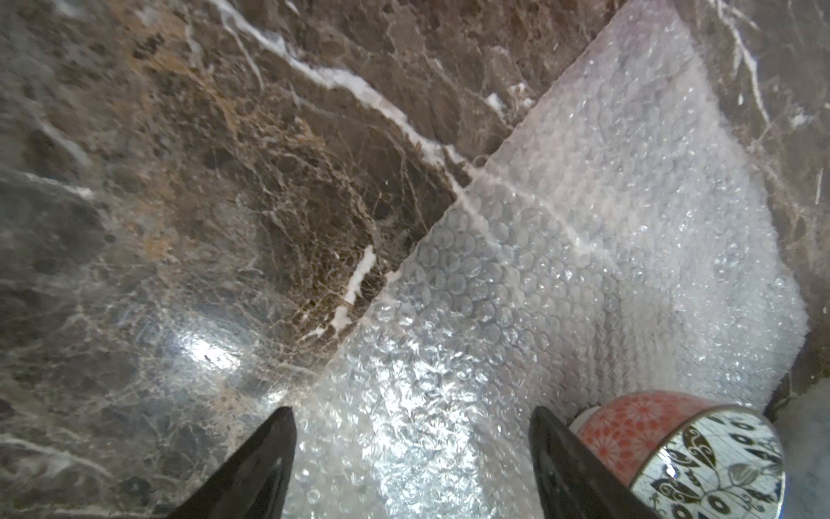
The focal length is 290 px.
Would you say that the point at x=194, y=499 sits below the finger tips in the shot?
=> yes
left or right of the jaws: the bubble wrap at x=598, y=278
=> right
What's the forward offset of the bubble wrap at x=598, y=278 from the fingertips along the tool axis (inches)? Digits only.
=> 3.4
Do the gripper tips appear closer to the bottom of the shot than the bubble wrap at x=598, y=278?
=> yes
